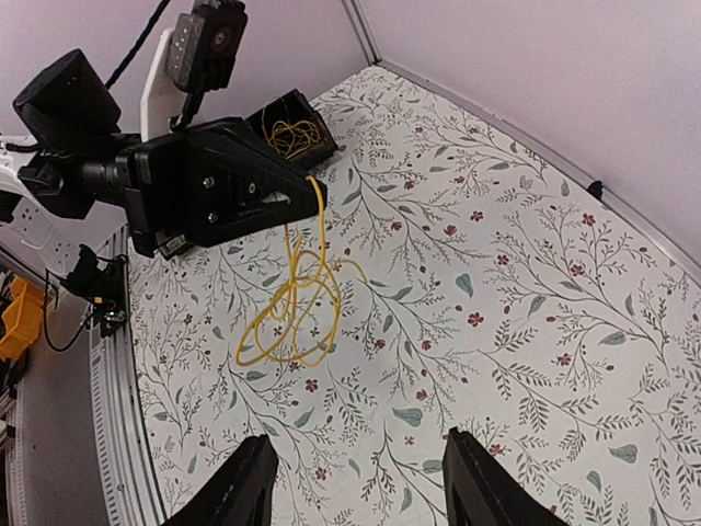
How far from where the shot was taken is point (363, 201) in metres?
0.547

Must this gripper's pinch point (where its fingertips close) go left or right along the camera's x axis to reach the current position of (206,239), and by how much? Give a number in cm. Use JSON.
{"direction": "left", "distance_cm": 8.5}

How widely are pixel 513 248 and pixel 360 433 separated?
0.274m

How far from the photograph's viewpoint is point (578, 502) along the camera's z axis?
249mm

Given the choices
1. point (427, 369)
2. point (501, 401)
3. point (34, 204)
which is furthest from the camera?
point (34, 204)

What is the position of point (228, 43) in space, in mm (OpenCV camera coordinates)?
(-68, -119, 174)

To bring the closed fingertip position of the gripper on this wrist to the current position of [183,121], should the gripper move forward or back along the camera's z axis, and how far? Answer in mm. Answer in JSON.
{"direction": "forward", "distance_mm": 105}

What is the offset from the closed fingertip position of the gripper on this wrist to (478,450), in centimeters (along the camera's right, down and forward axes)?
(2.9, -0.7, -1.6)

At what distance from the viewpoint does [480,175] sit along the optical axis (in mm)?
494

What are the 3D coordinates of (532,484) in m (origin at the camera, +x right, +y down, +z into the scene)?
(0.168, 0.209, 0.276)

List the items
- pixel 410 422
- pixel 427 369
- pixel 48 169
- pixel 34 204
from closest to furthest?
1. pixel 48 169
2. pixel 410 422
3. pixel 427 369
4. pixel 34 204

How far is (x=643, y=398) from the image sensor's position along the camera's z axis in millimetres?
273

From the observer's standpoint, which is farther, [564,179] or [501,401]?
[564,179]

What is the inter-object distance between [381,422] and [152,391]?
0.365 m

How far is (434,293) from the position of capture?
427mm

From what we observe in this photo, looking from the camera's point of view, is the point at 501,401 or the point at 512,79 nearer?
the point at 501,401

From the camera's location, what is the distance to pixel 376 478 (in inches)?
13.17

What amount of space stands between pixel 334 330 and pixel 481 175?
0.290 metres

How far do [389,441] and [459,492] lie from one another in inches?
11.70

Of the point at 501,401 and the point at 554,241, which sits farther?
the point at 554,241

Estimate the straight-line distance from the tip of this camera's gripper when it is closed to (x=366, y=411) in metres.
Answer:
0.306

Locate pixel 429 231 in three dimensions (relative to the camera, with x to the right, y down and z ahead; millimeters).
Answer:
(101, -37, 475)

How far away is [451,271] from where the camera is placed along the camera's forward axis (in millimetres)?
433

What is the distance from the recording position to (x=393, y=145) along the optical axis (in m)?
0.594

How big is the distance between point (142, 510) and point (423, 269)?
51.6 cm

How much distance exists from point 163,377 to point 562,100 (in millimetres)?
691

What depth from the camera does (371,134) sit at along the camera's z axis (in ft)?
2.070
